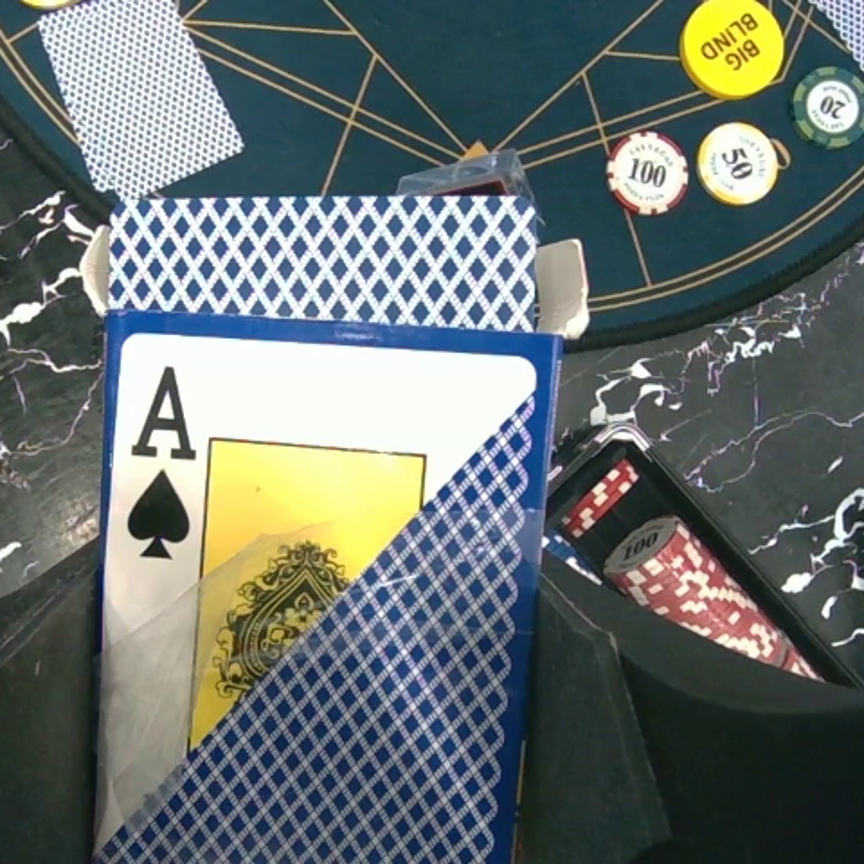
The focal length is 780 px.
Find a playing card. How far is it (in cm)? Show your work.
Position in the image: (153, 125)
Edge pixels: (68, 114), (203, 65)
Span in pixels = √((203 − 68)² + (114 − 65)²) = 144 px
Real span ≈ 6.7 cm
Depth = focal length × real span / span in pixels = 780 × 6.7 / 144 = 36.3 cm
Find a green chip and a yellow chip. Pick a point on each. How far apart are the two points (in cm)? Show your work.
Green chip: at (832, 98), depth ≈ 37.9 cm
Yellow chip: at (731, 36), depth ≈ 37.8 cm
Difference in the image plane ≈ 5.8 cm
Depth difference = 37.9 − 37.8 = 0.1 cm
Total distance = √(difference in the image plane² + depth difference²) = √(5.8² + 0.1²) = 5.8 cm
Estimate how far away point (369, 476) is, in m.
0.110
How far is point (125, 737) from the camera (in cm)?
11.1
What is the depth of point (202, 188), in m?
0.359
